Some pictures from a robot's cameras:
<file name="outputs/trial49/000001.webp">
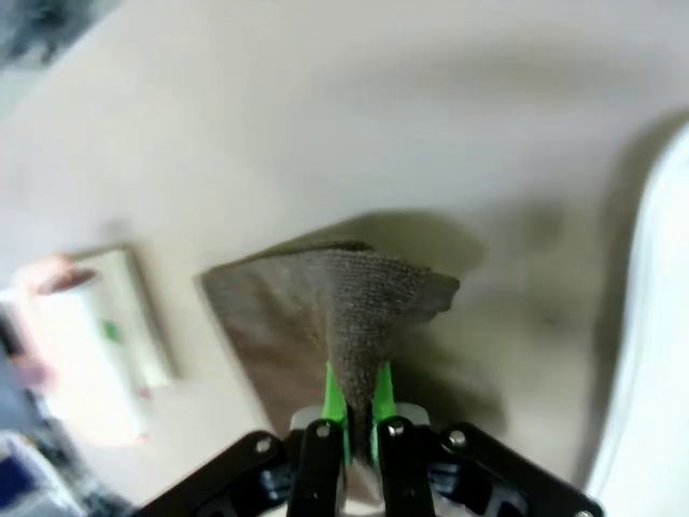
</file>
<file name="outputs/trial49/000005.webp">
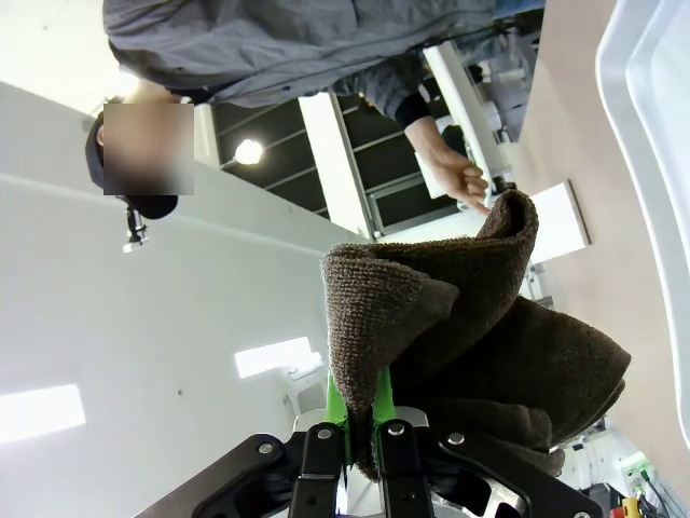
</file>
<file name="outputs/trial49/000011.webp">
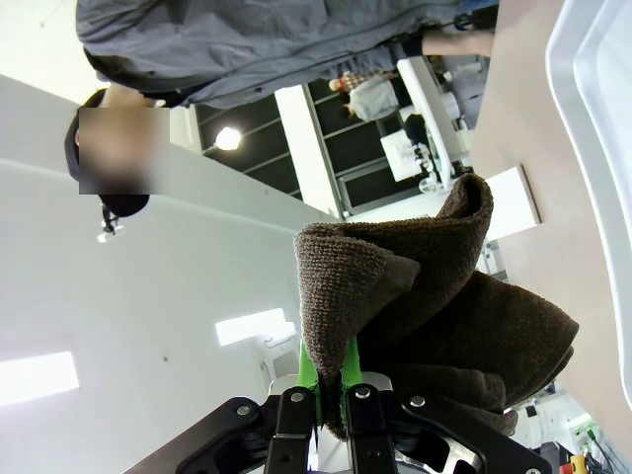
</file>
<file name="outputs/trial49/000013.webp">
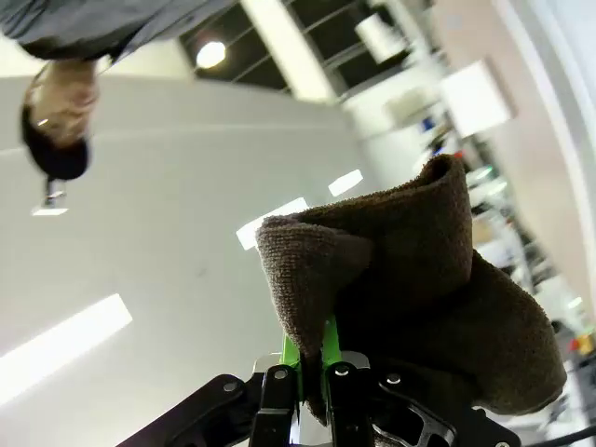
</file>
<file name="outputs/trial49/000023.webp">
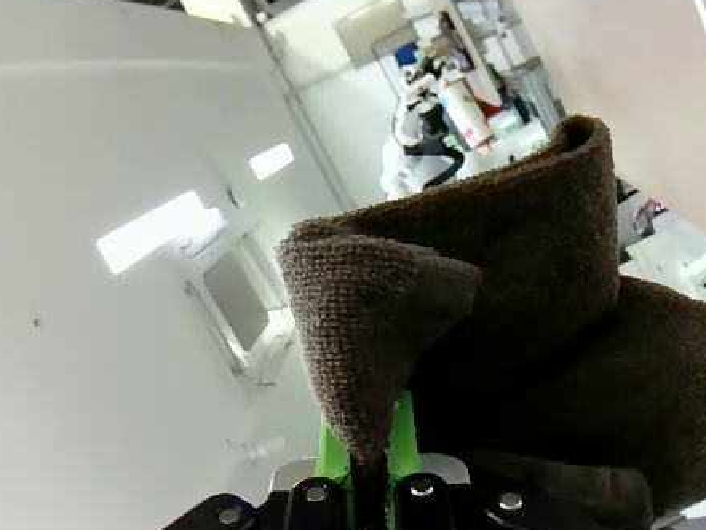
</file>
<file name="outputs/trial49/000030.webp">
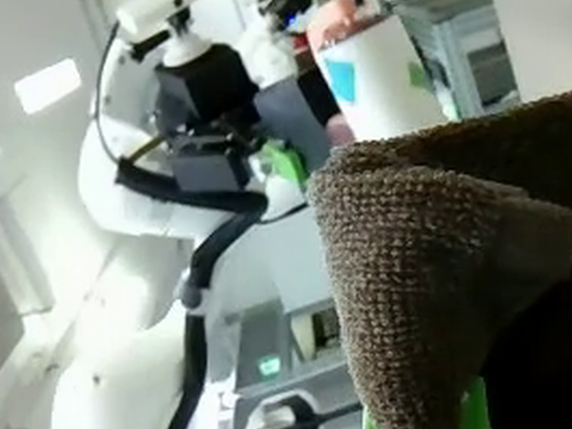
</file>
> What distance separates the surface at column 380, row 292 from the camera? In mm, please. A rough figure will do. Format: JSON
{"estimate_mm": 115}
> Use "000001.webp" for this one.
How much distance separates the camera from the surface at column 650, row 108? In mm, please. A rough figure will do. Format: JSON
{"estimate_mm": 107}
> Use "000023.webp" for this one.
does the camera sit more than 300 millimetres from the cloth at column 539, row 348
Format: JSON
{"estimate": false}
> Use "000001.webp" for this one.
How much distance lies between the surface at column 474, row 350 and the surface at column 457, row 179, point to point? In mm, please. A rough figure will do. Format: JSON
{"estimate_mm": 77}
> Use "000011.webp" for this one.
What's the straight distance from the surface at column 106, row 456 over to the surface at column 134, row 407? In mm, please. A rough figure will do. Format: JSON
{"estimate_mm": 344}
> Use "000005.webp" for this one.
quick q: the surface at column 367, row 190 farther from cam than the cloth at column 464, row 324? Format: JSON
{"estimate": true}
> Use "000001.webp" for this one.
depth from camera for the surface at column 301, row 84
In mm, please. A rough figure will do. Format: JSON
{"estimate_mm": 161}
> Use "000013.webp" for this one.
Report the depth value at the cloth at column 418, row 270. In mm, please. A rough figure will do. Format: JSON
{"estimate_mm": 136}
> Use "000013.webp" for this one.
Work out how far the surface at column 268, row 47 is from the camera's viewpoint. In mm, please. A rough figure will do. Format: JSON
{"estimate_mm": 5751}
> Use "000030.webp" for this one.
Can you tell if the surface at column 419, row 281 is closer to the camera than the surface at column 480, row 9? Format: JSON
{"estimate": true}
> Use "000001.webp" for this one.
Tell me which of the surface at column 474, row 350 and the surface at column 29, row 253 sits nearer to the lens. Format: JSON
{"estimate": "surface at column 474, row 350"}
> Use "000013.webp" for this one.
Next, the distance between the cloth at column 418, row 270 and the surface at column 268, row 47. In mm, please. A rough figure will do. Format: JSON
{"estimate_mm": 6625}
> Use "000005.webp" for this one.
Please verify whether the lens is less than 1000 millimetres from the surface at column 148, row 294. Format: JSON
{"estimate": false}
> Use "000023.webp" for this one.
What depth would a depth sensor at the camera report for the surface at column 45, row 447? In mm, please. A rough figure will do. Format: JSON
{"estimate_mm": 1742}
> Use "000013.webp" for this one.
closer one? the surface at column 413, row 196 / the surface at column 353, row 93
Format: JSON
{"estimate": "surface at column 413, row 196"}
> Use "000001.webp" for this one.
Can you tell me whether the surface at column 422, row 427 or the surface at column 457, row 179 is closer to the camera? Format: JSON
{"estimate": "surface at column 422, row 427"}
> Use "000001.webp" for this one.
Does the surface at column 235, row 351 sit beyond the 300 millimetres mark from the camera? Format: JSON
{"estimate": false}
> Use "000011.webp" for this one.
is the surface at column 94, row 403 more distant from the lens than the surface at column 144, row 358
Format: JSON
{"estimate": false}
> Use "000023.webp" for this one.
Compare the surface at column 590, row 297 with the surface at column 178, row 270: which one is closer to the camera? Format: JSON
{"estimate": "surface at column 590, row 297"}
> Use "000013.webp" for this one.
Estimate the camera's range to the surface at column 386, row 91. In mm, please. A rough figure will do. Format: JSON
{"estimate_mm": 5842}
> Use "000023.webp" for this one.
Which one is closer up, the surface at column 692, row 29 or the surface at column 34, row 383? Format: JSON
{"estimate": "surface at column 692, row 29"}
